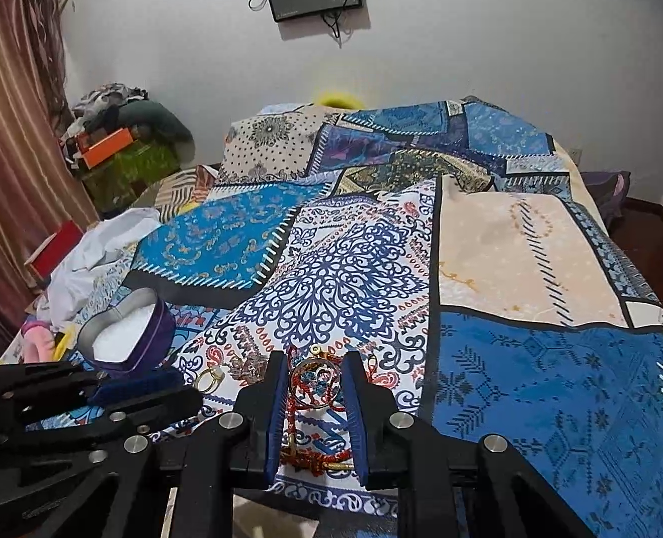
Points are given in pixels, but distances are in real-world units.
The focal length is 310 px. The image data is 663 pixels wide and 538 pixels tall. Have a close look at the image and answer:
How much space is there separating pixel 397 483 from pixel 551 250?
265mm

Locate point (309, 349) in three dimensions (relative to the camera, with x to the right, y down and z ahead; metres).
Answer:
(-0.012, 0.047, 0.176)

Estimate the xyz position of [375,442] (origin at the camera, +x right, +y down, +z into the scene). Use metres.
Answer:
(0.012, 0.045, 0.072)

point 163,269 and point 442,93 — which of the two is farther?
point 442,93

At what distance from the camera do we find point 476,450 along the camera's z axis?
2.59 inches

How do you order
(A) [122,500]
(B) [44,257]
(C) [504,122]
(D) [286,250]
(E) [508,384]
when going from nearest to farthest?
(A) [122,500] < (E) [508,384] < (D) [286,250] < (C) [504,122] < (B) [44,257]

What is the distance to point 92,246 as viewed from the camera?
732mm

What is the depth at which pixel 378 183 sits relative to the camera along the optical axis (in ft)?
1.437

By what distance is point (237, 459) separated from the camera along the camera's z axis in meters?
0.063

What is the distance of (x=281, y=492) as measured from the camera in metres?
0.101

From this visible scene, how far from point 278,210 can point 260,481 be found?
352 millimetres

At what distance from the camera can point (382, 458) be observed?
2.64 inches

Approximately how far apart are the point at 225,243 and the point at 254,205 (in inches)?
4.37

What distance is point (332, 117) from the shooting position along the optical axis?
0.683 m

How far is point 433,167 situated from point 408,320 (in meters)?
0.353

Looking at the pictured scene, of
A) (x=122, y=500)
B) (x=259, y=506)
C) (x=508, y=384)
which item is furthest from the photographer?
(x=508, y=384)

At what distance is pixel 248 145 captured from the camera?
644mm

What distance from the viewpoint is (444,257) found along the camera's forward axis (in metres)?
0.233

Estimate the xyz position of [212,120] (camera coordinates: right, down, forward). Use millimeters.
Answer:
(-651, -845, 1508)

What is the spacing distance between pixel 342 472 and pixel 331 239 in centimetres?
20.6

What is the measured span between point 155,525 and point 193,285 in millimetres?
291

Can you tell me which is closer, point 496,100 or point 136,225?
point 136,225

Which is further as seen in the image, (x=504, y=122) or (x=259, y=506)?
(x=504, y=122)
